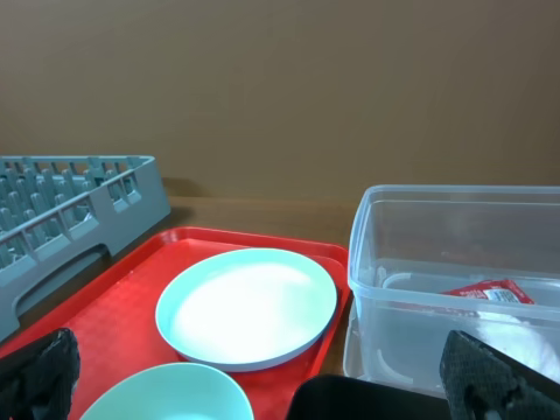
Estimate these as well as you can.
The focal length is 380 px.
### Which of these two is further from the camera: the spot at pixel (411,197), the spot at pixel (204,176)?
The spot at pixel (204,176).

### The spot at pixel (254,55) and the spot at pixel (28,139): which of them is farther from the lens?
The spot at pixel (28,139).

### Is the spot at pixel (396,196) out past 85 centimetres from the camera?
Nope.

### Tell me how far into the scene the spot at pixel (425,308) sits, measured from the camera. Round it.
24 centimetres.

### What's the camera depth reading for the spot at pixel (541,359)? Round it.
23 centimetres.

